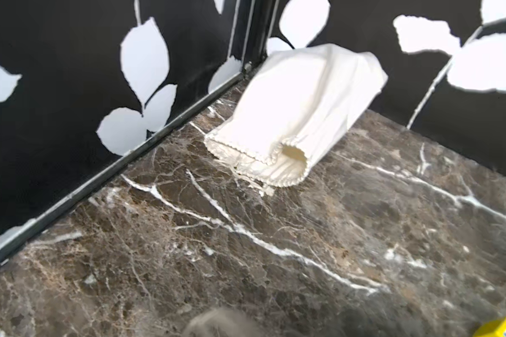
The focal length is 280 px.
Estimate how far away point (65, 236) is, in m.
0.26
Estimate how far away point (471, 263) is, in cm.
30.9
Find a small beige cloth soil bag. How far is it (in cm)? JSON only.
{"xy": [312, 88], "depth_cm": 32.0}
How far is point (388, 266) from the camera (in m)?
0.29
